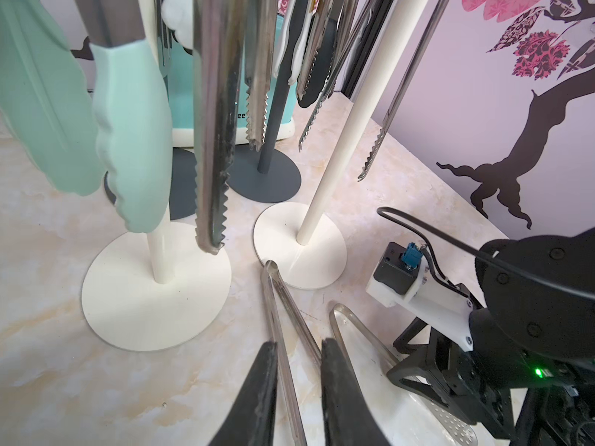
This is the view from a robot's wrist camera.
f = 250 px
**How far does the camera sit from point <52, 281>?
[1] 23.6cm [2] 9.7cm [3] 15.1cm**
[1]

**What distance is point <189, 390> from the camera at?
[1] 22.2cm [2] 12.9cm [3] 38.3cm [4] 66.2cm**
[1]

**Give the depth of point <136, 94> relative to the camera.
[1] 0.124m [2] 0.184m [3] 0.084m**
[3]

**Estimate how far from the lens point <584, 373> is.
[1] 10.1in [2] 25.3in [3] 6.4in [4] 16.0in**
[3]

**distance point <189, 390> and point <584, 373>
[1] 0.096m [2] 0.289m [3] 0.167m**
[2]

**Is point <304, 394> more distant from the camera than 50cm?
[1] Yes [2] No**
[2]

